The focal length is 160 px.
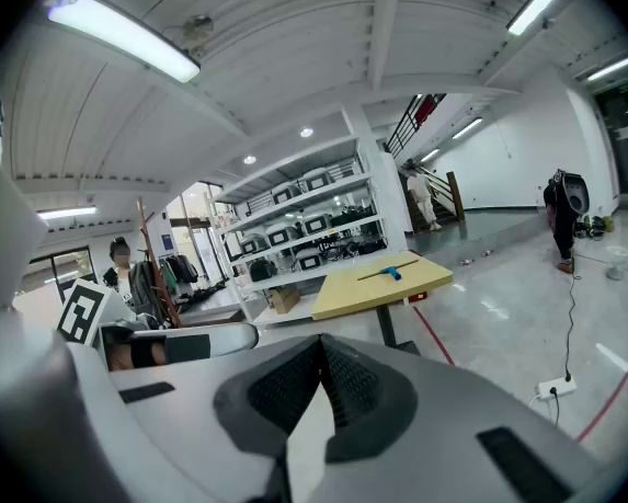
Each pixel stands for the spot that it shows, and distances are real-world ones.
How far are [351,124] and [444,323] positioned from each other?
2455 mm

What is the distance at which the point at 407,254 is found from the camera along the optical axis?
3.164 feet

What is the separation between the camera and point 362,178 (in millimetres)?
1463

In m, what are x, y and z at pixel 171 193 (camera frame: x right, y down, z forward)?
(-3.031, -1.243, 2.829)

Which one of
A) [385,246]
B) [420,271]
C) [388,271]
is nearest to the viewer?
[420,271]

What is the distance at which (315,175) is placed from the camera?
1.675 metres

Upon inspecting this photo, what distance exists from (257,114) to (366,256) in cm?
242.3

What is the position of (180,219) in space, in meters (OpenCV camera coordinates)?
(-4.518, -1.090, 4.735)

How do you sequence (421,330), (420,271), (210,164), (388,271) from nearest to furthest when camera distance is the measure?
(420,271) < (388,271) < (421,330) < (210,164)

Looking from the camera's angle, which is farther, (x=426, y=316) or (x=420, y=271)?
(x=426, y=316)

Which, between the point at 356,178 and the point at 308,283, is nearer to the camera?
the point at 356,178

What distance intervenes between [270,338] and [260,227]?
62.85 inches

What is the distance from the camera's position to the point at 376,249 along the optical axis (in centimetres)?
186.8

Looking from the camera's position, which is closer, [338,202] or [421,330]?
[421,330]

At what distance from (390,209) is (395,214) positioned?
0.075 m

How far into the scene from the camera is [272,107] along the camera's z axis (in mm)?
1864

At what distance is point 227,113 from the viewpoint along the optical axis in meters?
1.658

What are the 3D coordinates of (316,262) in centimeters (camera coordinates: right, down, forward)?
(2.5, 13.2, 196.4)

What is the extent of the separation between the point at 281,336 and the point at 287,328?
15.6 centimetres

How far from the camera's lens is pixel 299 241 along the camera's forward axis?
1738mm

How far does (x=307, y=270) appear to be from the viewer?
1981mm

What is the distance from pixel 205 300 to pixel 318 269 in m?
4.025

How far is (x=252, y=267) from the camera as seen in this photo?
2.273m
